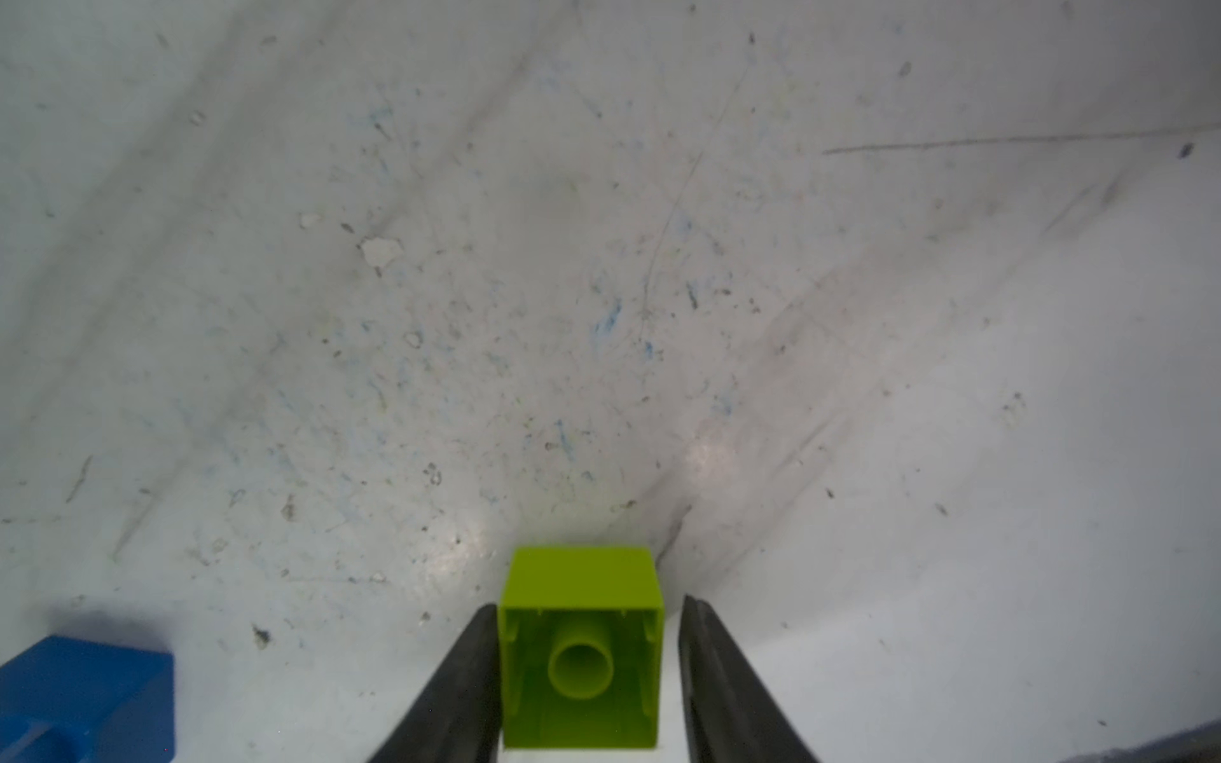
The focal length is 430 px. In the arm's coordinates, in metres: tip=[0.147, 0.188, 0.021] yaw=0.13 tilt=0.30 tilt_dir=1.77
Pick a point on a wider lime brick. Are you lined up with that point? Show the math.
Wider lime brick: pixel (582, 610)
Where the gripper would land: (597, 625)
Error right in the picture ≈ -0.002 m
Error up in the picture ≈ 0.012 m
Picture right, in the arm's axes = (cos(yaw), sin(yaw)) = (cos(0.13), sin(0.13)) = (0.992, 0.130)
Picture up, in the arm's axes = (-sin(yaw), cos(yaw)) = (-0.130, 0.992)
Move = error right × picture right + error up × picture up = -0.002 × (0.992, 0.130) + 0.012 × (-0.130, 0.992) = (-0.004, 0.012) m
Target = tip + move = (0.147, 0.188) + (-0.004, 0.012) = (0.143, 0.200) m
Length of the move = √((-0.004)² + 0.012²) = 0.013 m
Lined up (within 0.02 m)? 0.013 < 0.02, so yes
